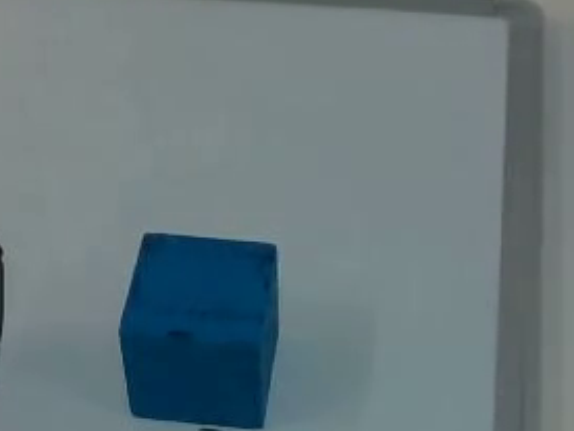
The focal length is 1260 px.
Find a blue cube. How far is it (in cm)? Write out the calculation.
Location: (198, 330)
Opposite edges: (190, 421), (208, 239)
Apparent size = √((208 − 190)² + (421 − 239)²) = 183 px
Real size ≈ 6.7 cm
Depth = focal length × real size / apparent size = 1260 × 6.7 / 183 = 46.1 cm
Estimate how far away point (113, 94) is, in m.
0.591
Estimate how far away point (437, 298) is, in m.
0.503
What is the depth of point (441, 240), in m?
0.523
